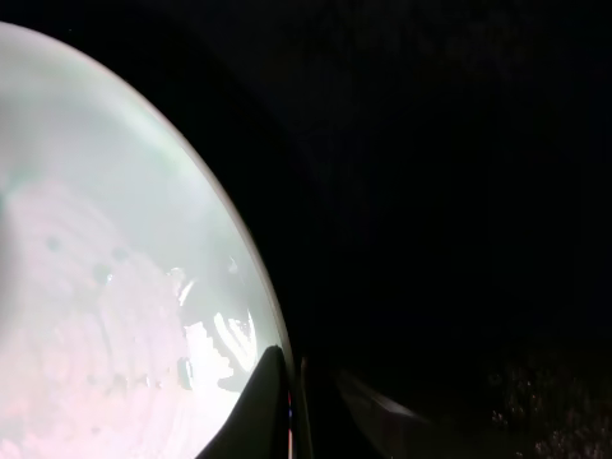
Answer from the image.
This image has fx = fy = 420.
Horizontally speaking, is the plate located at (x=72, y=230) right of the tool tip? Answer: no
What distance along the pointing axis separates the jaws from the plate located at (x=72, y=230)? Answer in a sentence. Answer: The remaining forward travel before the fingers are even with the plate located at (x=72, y=230) is 40 mm.
